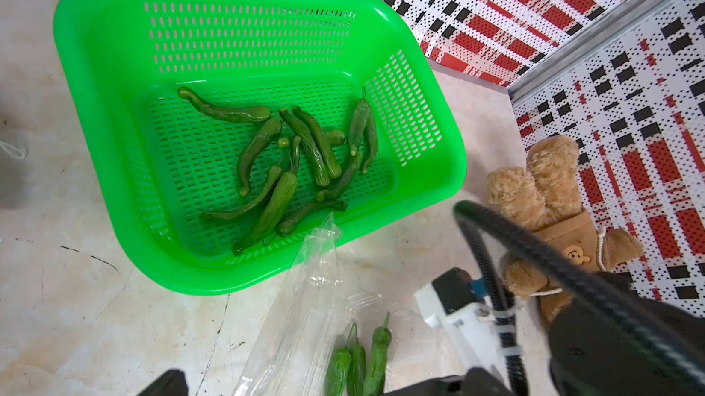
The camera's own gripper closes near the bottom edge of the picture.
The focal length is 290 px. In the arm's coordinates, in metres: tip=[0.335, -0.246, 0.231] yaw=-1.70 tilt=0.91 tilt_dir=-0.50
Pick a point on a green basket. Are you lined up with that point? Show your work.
Green basket: at (277, 45)
Going straight down, the gripper lands at: (228, 352)
Offset right in the picture ≈ 0.015 m
Offset up in the picture ≈ 0.331 m
Picture right, in the arm's axes = (cos(yaw), sin(yaw)) = (cos(-1.70), sin(-1.70)) = (-0.129, -0.992)
Picture up, in the arm's axes = (-sin(yaw), cos(yaw)) = (0.992, -0.129)
Move = offset right * picture right + offset up * picture up = 0.015 * (-0.129, -0.992) + 0.331 * (0.992, -0.129) = (0.326, -0.058) m
New position = tip + move = (0.335, -0.246) + (0.326, -0.058) = (0.661, -0.304) m
Distance to move = sqrt(0.326^2 + (-0.058)^2) = 0.331 m
Lined up (within 0.02 m)? 0.331 >= 0.02, so no
